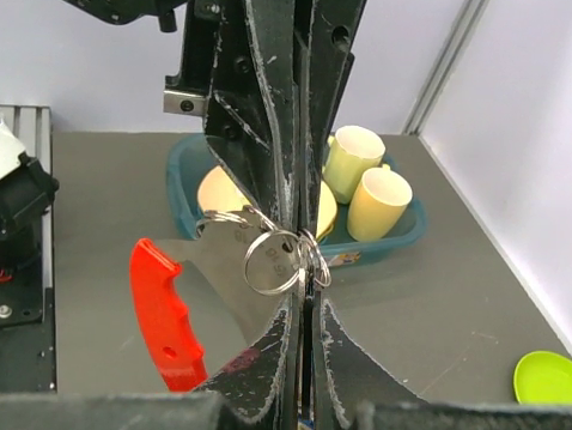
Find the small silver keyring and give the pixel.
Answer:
[274, 262]

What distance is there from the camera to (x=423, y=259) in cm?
76.0

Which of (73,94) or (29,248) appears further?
(73,94)

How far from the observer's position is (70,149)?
0.753 meters

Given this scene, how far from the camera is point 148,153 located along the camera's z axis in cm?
78.8

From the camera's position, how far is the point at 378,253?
2.270 ft

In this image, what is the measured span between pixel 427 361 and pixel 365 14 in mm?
601

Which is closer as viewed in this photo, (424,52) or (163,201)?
(163,201)

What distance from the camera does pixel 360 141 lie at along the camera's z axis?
749mm

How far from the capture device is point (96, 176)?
0.725 m

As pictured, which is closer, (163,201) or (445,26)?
(163,201)

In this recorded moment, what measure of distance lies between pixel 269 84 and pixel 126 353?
0.463m

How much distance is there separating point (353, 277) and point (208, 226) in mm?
543

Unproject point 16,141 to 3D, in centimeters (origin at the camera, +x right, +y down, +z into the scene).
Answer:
(-26.9, -7.2, 49.0)

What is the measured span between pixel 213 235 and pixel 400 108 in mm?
928

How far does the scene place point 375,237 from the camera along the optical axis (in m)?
0.723

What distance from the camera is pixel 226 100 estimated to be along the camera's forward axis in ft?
0.658

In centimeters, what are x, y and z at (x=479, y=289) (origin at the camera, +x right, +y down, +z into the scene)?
(31.7, 12.1, 74.1)
